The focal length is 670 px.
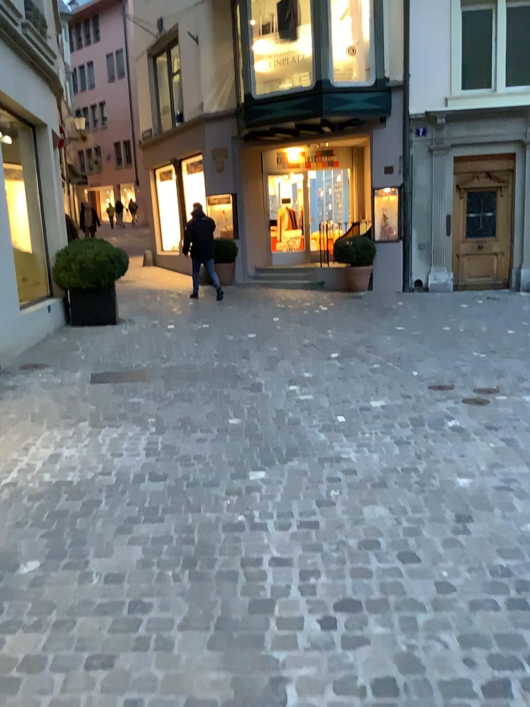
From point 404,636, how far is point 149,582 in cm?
93

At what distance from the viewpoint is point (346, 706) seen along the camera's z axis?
1828 millimetres

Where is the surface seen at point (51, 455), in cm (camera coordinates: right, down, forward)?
(-122, 58, 385)

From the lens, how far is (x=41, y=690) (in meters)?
1.90

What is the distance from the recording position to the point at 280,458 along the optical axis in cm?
374

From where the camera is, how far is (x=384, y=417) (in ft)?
14.7

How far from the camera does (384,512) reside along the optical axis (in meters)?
3.02

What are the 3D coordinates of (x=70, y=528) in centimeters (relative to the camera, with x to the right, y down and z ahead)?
(-84, 76, 291)

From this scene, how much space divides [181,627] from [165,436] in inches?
79.1

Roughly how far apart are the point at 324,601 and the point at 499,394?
3055 millimetres

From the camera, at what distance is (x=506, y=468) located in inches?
139

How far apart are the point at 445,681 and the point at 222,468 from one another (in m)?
1.87

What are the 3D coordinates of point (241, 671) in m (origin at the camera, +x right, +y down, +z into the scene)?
(-0.07, 0.93, 1.98)

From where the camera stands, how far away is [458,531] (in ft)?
9.25

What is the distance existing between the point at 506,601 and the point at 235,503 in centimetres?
130

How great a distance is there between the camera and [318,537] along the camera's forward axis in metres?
2.79

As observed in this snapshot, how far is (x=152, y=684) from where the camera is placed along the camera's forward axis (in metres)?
1.93

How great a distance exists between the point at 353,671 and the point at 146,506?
143cm
